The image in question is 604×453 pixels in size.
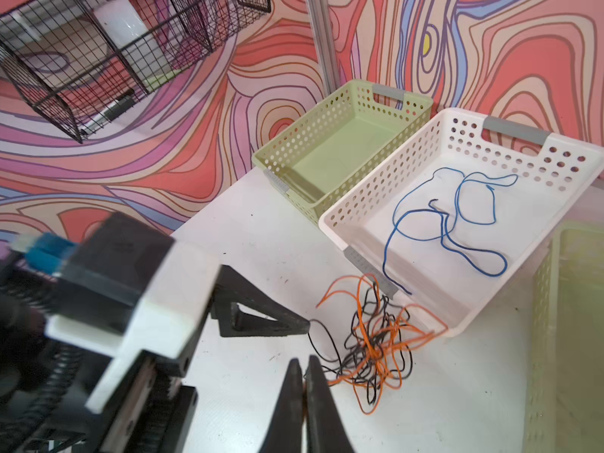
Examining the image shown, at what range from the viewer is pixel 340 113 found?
59.0 centimetres

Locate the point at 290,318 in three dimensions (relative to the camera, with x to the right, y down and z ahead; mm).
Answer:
(-9, 64, 188)

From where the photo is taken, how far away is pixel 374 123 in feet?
1.903

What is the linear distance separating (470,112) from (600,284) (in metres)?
0.261

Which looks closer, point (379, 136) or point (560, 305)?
point (560, 305)

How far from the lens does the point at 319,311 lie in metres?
0.378

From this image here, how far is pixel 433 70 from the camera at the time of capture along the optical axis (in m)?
0.486

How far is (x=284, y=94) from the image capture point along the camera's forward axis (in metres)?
0.656

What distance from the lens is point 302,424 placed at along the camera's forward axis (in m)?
0.067

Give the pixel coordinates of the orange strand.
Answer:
[338,379]

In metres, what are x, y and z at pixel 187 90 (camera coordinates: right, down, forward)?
(-0.243, -0.269, 0.533)

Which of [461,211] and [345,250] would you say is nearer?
[345,250]

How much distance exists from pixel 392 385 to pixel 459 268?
0.169 metres

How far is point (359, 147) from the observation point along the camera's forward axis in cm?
55.3

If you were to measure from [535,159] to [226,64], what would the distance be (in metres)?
0.580

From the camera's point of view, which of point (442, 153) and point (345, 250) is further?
point (442, 153)

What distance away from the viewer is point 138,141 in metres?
0.526

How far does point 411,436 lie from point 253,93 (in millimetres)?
657
